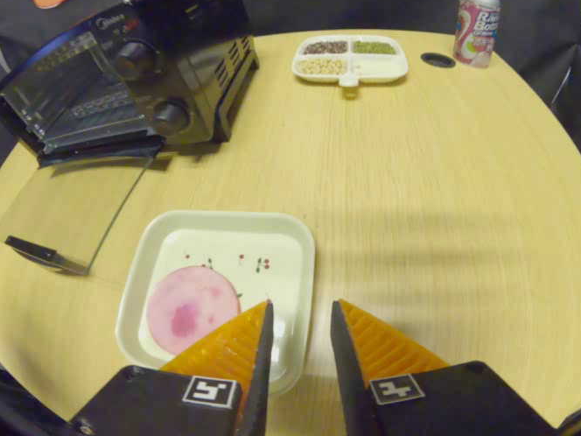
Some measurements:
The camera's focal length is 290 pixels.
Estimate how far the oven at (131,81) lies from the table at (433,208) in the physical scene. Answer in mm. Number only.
275
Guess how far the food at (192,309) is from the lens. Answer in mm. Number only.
185
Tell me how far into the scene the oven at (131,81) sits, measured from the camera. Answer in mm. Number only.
178
